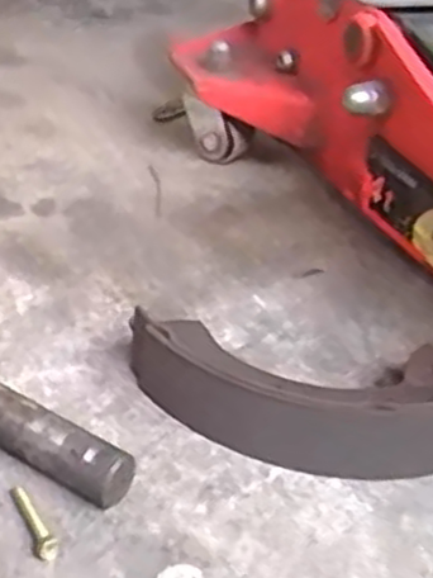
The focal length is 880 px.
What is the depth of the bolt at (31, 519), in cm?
38.0
